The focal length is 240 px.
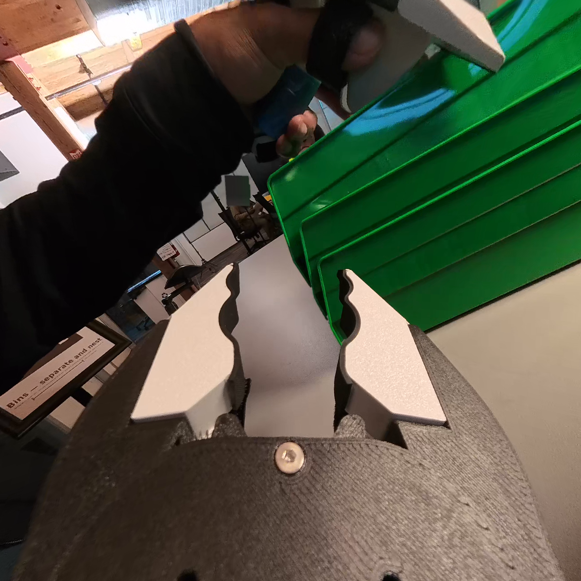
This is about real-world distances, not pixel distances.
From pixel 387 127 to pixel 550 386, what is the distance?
6.81 inches

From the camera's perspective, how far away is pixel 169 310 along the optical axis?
0.60 meters

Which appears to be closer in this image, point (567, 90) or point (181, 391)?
point (181, 391)

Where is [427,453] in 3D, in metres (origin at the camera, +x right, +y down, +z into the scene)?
(0.031, 0.037, 0.055)

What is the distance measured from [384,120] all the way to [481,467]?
0.17 metres

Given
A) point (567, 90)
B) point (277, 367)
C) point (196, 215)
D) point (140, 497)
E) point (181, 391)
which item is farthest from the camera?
point (277, 367)

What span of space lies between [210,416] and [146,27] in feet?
10.77

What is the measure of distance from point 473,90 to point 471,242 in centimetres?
8.8

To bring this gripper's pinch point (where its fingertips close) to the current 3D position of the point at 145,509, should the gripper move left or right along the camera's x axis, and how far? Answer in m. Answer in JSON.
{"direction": "left", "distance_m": 0.024}

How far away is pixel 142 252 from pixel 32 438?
7.524 ft

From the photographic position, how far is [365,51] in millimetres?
134

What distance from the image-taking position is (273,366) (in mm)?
272

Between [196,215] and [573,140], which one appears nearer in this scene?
[573,140]

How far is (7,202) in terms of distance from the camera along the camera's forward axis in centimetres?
303.7

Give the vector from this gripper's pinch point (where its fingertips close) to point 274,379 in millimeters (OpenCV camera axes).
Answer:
(-15, 107, 100)

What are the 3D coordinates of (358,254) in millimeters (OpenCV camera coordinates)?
(45, -24, 162)

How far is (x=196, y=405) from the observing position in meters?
0.06

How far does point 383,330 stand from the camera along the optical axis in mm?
89

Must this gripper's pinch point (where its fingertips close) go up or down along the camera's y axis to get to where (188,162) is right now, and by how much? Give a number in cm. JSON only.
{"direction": "up", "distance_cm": 8.4}

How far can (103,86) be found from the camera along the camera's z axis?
3.72m

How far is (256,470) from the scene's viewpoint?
0.159 feet

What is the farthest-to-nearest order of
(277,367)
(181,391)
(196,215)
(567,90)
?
(277,367) → (196,215) → (567,90) → (181,391)

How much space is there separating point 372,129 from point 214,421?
0.548 feet

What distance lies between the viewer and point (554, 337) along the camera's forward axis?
154 millimetres

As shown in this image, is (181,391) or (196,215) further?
(196,215)

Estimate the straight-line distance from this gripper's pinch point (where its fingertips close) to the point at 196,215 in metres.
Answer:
0.14

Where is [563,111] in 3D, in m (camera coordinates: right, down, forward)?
(0.152, -0.100, 0.136)
